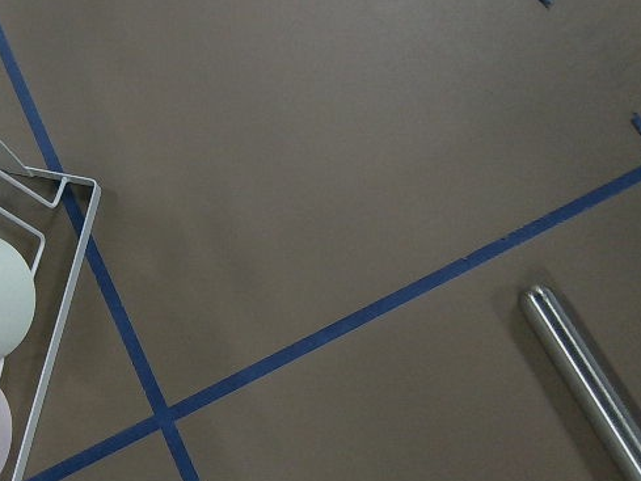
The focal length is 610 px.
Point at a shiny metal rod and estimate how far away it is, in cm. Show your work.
Pixel: (576, 359)
Opposite edges: (582, 405), (613, 387)
Apparent size = √((613 − 582)² + (405 − 387)²) = 36 px
Real size ≈ 2.2 cm
Depth = focal length × real size / apparent size = 610 × 2.2 / 36 = 37.3 cm
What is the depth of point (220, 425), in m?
0.400
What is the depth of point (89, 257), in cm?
43.8
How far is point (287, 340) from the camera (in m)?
0.413
